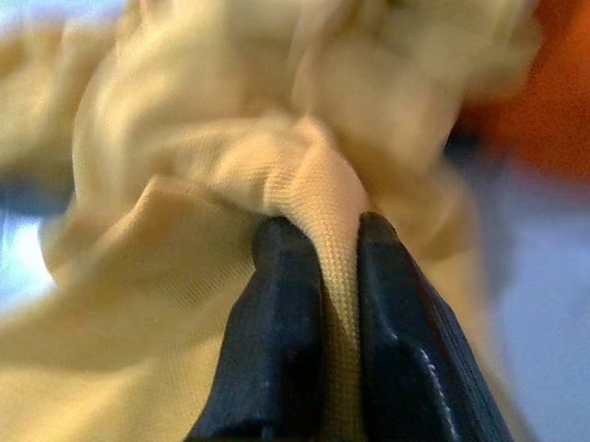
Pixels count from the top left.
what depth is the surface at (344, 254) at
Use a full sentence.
The camera sees the surface at (344, 254) at a depth of 6.8 cm.

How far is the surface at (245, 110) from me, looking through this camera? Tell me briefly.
The depth of the surface at (245, 110) is 10.8 cm.

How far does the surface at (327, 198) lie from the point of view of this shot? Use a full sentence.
Along the camera's viewing axis, the surface at (327, 198) is 7.4 cm out.

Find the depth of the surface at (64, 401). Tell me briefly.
The surface at (64, 401) sits 8.8 cm from the camera.

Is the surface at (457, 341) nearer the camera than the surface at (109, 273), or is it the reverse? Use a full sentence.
Of the surface at (457, 341) and the surface at (109, 273), the one in front from the camera's view is the surface at (457, 341).

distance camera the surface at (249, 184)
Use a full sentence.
In camera coordinates, the surface at (249, 184) has a depth of 8.2 cm.

